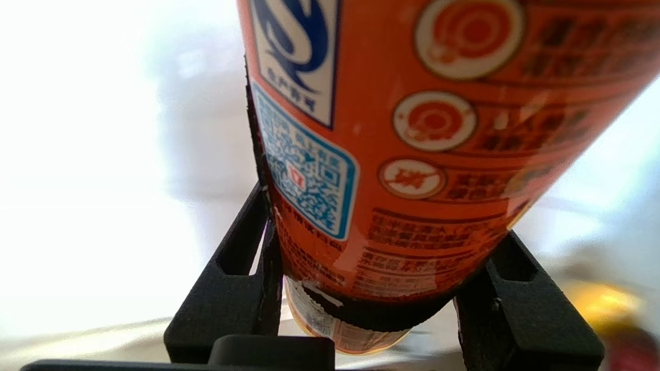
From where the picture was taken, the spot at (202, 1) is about 10.6 inches away.
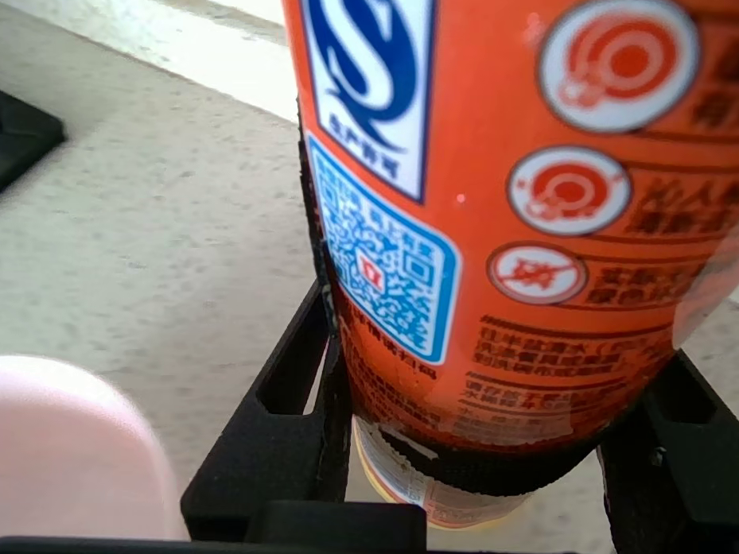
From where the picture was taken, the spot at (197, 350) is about 7.7 inches away.
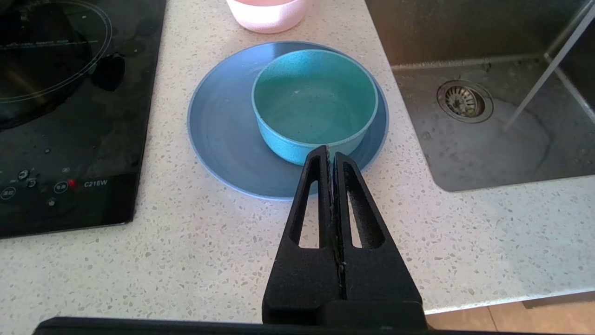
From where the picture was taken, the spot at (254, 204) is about 10.7 inches away.
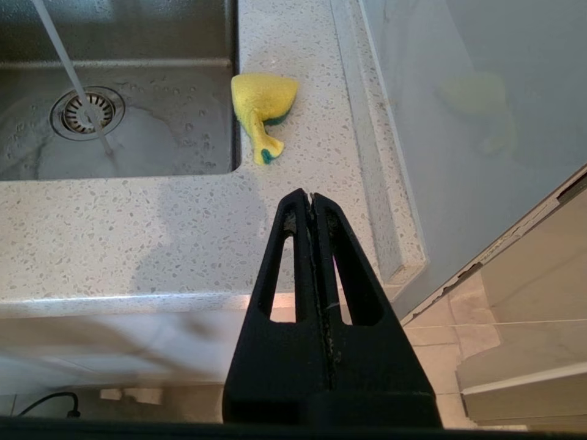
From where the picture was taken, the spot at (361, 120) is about 13.1 inches away.
